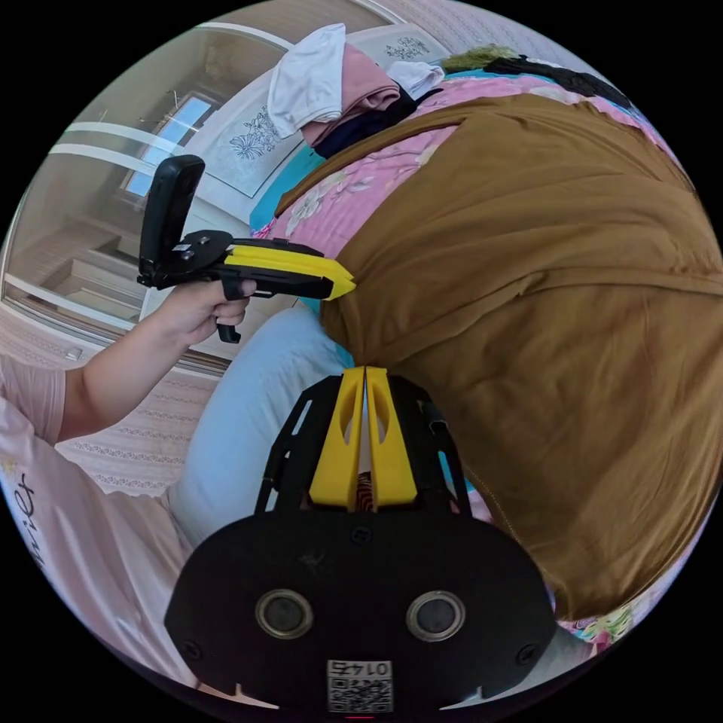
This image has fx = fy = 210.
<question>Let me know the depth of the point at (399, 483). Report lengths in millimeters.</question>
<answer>61 millimeters</answer>
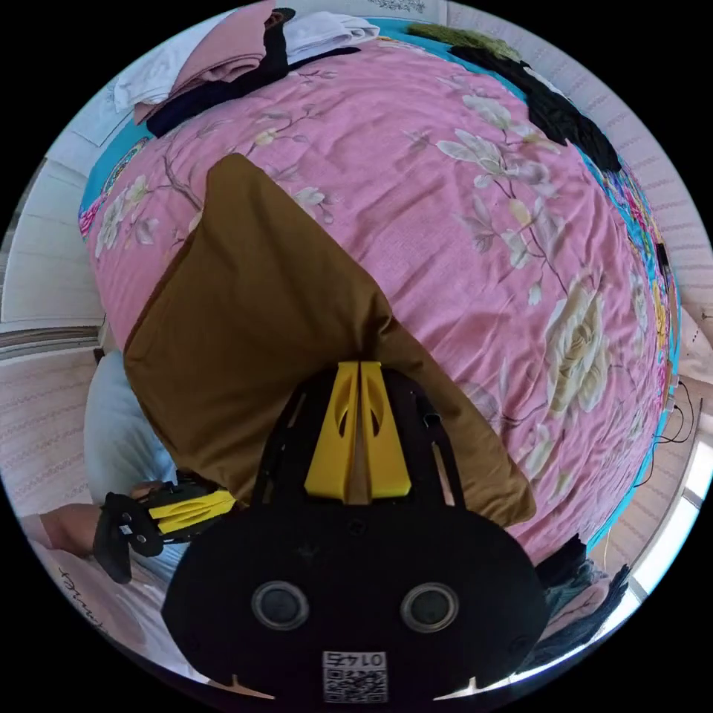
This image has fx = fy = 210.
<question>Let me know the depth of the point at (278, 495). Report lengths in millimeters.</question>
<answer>55 millimeters</answer>
